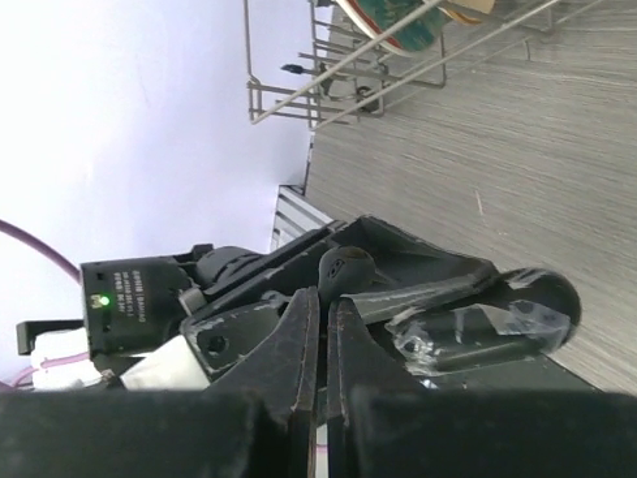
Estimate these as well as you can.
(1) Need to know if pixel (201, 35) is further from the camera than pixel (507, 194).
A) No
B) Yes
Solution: B)
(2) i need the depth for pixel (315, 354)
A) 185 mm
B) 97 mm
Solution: B)
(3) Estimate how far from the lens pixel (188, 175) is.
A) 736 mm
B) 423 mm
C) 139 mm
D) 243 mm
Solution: A)
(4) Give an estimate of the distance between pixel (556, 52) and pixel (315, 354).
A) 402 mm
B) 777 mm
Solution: A)
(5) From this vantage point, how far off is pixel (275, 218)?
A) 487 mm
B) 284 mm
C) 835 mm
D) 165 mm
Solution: C)
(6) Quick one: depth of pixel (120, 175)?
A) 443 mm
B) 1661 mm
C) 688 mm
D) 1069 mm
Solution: C)
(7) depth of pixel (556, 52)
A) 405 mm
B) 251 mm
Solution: A)
